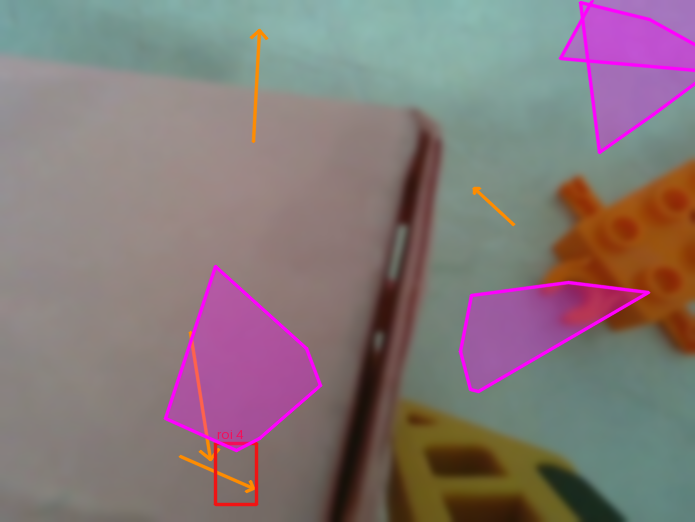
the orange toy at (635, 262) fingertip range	9cm
